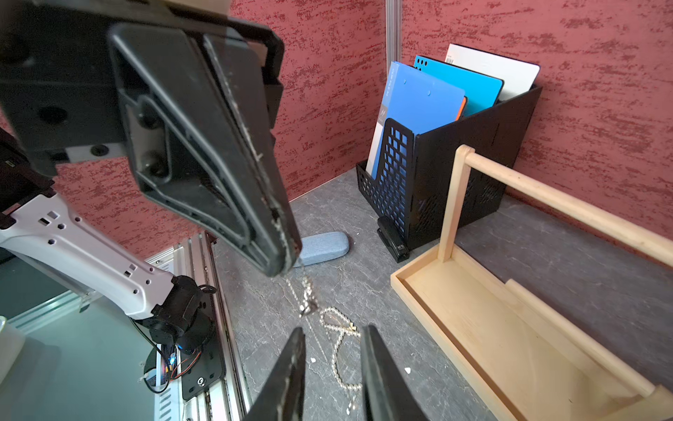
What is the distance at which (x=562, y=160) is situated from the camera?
0.492 metres

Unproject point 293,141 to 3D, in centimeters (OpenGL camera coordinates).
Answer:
(-11.8, 18.2, -72.2)

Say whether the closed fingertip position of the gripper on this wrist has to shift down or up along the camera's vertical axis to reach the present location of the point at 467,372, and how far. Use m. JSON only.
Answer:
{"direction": "down", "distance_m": 0.176}

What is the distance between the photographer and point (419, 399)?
1.157 ft

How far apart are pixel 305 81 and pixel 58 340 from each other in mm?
818

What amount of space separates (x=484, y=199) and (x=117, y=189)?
852 mm

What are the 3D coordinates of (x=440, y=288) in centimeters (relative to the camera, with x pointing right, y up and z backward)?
(21.3, -15.1, -46.3)

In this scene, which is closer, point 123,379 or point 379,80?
point 123,379

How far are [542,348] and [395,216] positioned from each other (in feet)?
1.023

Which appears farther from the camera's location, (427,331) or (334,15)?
(334,15)

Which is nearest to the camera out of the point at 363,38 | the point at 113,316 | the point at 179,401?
the point at 179,401

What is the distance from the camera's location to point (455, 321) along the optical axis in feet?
1.368

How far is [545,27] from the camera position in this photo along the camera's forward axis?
427 mm

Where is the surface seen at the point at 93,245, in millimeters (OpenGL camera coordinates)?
(-309, -48, -304)

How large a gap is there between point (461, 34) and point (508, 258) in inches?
19.15

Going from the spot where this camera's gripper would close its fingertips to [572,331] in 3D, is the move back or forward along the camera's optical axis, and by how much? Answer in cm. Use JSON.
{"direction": "forward", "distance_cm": 16.1}

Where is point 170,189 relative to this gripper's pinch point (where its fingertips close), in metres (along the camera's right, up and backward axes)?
(-0.069, 0.057, -0.004)

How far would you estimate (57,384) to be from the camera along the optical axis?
45.8 cm

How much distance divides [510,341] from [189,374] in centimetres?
55.3

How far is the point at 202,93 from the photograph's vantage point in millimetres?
74

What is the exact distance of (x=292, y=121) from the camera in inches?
27.17

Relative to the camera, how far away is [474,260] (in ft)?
1.493

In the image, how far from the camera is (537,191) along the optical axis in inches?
10.94

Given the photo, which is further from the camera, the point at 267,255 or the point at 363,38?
the point at 363,38

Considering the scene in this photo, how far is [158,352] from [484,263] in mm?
656

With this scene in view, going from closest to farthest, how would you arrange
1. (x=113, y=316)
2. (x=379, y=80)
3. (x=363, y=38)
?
(x=113, y=316) < (x=363, y=38) < (x=379, y=80)

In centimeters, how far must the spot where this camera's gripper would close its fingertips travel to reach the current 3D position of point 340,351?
37.4
